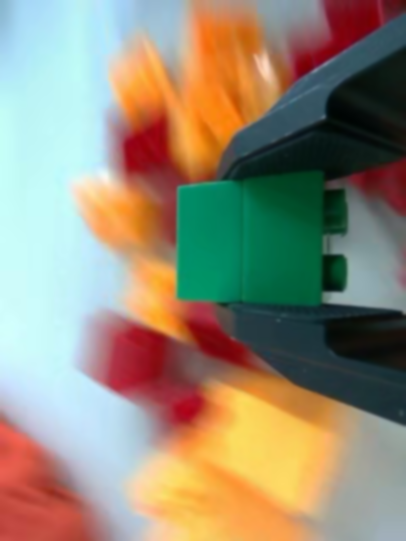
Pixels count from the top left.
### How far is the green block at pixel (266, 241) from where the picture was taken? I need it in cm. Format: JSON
{"estimate_cm": 8.0}

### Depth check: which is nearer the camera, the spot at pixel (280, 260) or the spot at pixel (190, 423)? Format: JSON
{"estimate": "spot at pixel (280, 260)"}

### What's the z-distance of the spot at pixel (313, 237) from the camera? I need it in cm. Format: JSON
{"estimate_cm": 7.6}

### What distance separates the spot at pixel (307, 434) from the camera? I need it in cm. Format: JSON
{"estimate_cm": 11.0}

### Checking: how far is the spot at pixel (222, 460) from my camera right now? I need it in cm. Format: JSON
{"estimate_cm": 12.7}

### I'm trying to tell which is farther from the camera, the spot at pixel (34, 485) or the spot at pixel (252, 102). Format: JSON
{"estimate": "spot at pixel (34, 485)"}

